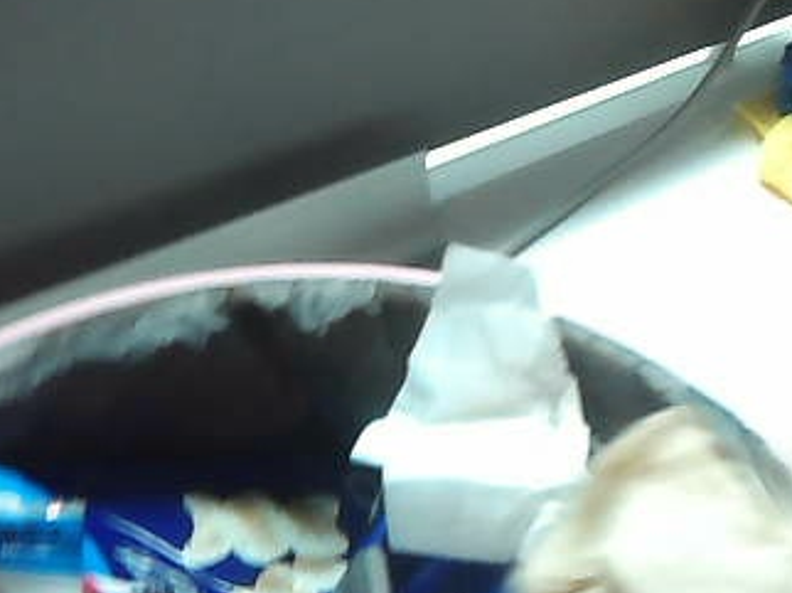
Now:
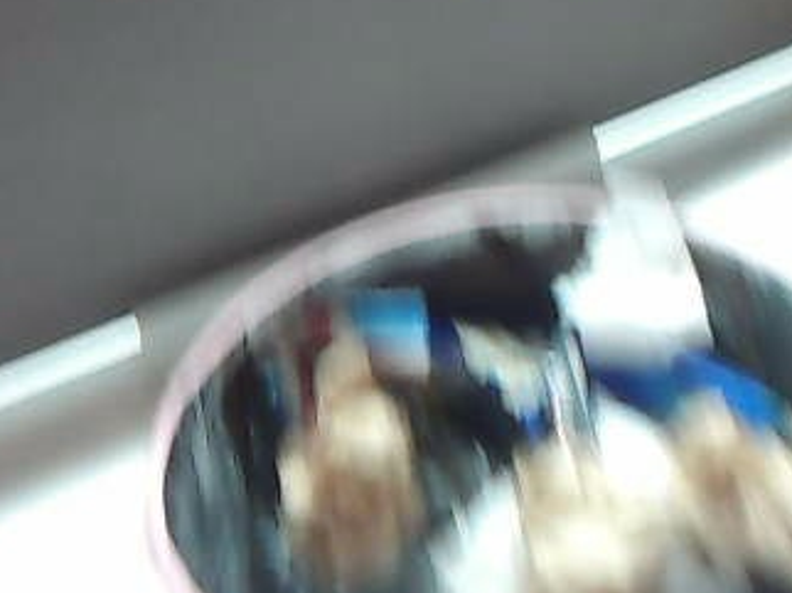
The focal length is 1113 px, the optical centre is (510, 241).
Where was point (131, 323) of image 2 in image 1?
out of view
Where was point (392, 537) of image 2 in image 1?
out of view
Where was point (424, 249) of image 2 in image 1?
[125, 354]
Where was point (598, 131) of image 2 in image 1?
[430, 156]
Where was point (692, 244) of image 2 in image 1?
[574, 350]
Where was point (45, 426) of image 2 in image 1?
out of view
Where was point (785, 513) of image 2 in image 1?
out of view
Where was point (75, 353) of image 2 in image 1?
out of view
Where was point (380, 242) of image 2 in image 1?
[46, 341]
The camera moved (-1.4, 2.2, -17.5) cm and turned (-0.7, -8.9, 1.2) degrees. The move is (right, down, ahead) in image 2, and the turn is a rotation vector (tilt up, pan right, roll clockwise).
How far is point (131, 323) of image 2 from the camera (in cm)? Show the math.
In image 1: out of view, so can't triangulate
Depth ≈ 78.0 cm
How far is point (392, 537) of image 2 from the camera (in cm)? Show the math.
In image 1: out of view, so can't triangulate
Depth ≈ 36.1 cm
